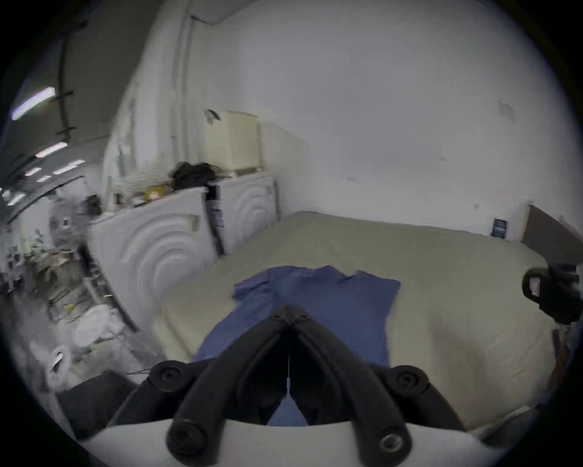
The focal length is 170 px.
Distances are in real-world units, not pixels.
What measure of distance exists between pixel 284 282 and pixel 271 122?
1274 millimetres

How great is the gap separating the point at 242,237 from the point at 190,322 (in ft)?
2.24

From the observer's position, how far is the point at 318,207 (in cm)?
134.7

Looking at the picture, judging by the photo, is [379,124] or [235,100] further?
[235,100]

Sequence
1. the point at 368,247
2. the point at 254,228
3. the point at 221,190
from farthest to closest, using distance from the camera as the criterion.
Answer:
1. the point at 254,228
2. the point at 221,190
3. the point at 368,247

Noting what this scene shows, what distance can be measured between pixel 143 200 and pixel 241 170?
71.6 centimetres

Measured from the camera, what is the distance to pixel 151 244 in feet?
1.80

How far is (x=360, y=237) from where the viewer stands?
2.718ft

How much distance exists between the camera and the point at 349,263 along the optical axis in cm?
63.5

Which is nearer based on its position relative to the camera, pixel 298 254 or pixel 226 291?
pixel 226 291

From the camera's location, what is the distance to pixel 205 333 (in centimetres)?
39.7

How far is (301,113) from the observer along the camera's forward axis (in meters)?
1.09

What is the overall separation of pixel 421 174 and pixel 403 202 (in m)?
0.23

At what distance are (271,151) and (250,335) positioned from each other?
147.2cm

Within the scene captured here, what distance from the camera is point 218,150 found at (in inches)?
41.69

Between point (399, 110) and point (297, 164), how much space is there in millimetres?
866

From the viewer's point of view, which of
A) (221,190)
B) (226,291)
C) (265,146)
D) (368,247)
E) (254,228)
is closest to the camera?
(226,291)

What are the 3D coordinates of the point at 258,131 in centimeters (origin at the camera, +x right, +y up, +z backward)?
(-28.3, 88.3, -129.4)

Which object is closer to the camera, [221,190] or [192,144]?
[221,190]

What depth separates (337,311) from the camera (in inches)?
16.99

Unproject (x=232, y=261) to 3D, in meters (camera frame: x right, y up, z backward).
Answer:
(-0.268, -0.121, -0.741)

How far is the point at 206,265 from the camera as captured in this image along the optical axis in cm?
81.4

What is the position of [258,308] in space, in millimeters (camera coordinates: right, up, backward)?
(-96, -217, -466)
